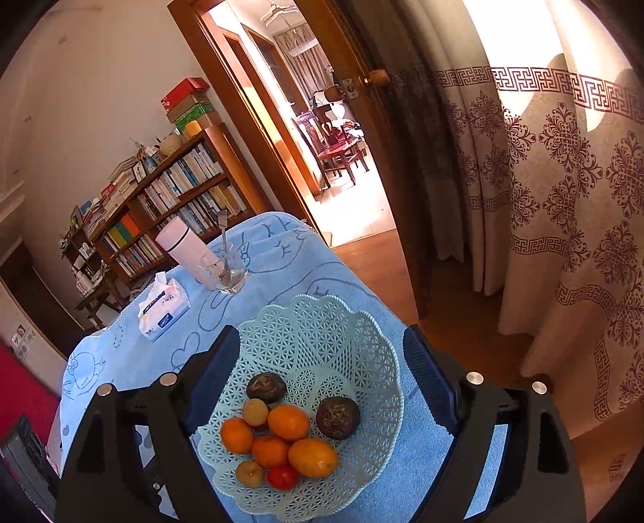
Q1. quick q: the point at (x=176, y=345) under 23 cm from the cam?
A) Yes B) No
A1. B)

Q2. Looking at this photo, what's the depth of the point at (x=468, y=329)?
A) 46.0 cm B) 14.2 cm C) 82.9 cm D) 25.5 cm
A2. C)

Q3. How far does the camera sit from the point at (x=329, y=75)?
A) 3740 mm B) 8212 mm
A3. A)

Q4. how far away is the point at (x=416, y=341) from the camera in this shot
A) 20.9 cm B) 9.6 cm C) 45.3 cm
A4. B)

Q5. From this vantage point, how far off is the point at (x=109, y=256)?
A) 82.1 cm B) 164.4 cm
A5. B)

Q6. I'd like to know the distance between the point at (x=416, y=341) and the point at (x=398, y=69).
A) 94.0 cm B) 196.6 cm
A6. A)

